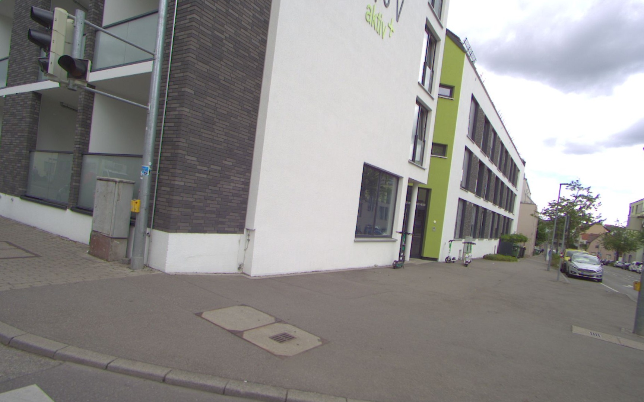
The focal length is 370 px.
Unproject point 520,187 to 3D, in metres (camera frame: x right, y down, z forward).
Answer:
(24.92, -1.56, 46.18)

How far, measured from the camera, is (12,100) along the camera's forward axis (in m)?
10.3

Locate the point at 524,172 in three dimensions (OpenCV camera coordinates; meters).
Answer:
(27.00, -3.60, 48.90)

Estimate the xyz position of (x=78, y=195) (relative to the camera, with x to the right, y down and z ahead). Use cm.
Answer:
(-533, -12, 810)

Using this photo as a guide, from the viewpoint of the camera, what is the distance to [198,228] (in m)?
6.49

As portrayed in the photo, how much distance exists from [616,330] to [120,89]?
12.0 metres

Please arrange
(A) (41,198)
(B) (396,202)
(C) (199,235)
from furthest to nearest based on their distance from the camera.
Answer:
(B) (396,202)
(A) (41,198)
(C) (199,235)

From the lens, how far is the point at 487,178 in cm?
2905

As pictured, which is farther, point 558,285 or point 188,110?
point 558,285

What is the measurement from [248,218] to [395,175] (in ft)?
24.1

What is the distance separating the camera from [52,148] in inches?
428

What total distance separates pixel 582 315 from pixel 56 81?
11.4 m

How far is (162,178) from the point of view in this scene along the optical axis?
6268mm

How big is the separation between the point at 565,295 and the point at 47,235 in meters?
15.1

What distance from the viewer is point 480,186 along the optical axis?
86.6 ft

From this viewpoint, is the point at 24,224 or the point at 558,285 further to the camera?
the point at 558,285

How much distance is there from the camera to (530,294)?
11156 millimetres

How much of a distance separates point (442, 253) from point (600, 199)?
24.6 meters

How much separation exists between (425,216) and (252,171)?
13.2 meters

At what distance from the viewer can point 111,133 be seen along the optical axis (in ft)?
28.2

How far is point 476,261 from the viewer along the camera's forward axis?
22.1 m

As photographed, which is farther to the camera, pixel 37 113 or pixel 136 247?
pixel 37 113

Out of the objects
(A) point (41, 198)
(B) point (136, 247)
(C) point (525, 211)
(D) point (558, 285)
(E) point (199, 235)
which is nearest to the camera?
(B) point (136, 247)
